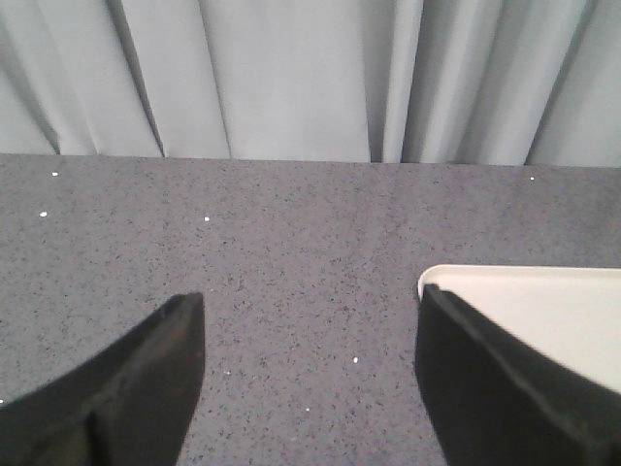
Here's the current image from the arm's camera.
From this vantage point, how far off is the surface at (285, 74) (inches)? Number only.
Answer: 22.6
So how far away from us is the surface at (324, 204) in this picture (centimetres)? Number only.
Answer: 58.4
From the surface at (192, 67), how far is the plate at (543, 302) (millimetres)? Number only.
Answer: 455
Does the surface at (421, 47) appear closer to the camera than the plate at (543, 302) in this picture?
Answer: no
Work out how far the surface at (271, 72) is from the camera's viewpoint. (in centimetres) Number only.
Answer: 57.7
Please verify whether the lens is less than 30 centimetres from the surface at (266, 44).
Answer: no
